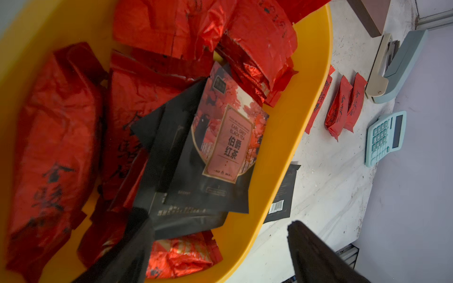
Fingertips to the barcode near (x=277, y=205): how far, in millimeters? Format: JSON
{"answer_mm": 186}
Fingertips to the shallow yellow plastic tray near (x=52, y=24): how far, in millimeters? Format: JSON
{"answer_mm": 115}
